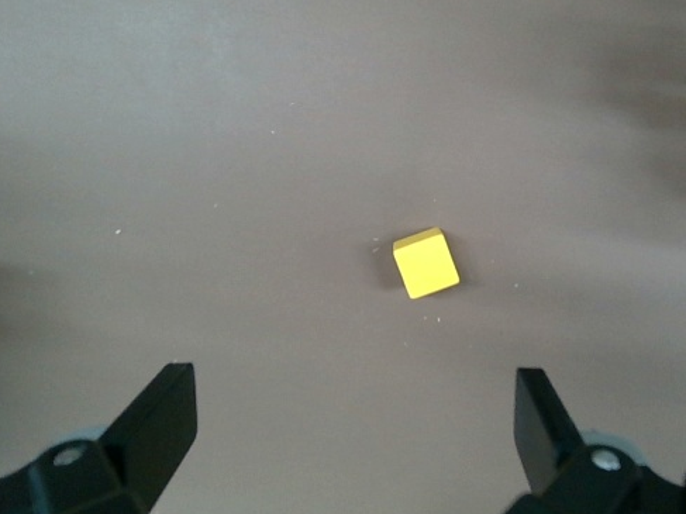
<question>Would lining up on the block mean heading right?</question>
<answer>yes</answer>
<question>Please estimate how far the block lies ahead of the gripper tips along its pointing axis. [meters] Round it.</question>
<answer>0.34 m</answer>
